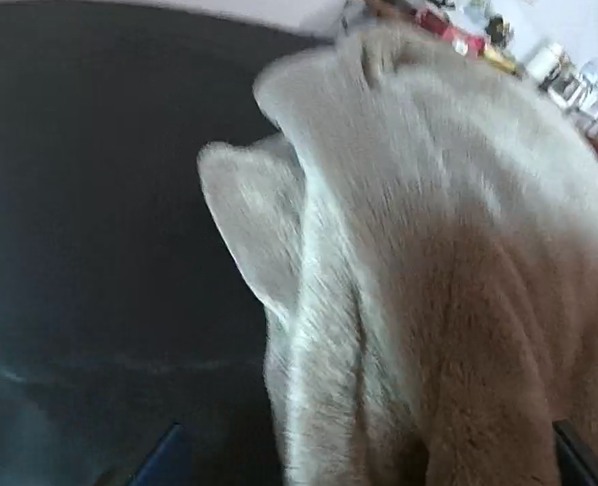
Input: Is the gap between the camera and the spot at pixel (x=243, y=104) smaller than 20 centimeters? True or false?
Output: false
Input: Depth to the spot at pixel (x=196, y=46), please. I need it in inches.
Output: 12.4 inches
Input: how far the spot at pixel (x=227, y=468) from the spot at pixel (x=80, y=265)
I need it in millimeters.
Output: 101 millimeters
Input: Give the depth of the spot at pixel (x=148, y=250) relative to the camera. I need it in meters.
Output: 0.177 meters
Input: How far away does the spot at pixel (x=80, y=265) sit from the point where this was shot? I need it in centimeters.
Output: 16.1 centimeters
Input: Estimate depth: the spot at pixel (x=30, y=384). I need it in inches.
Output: 4.8 inches
